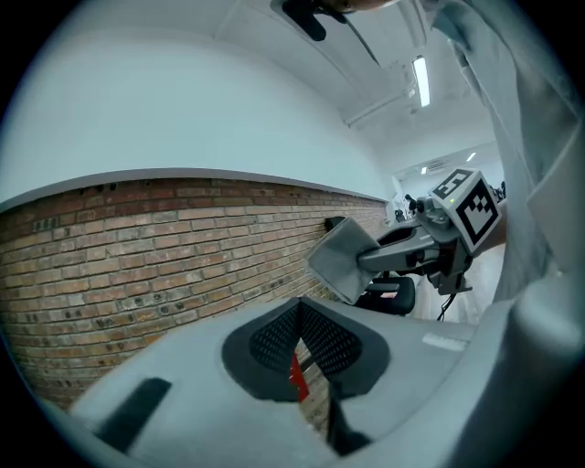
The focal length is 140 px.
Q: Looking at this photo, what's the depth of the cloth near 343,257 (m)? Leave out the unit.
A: 0.188
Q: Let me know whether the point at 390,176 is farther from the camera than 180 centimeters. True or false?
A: True
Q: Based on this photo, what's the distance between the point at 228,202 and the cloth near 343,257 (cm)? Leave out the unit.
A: 71.8
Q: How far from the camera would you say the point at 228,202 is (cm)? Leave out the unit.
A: 72.0
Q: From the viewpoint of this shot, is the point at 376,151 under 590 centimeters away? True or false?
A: True
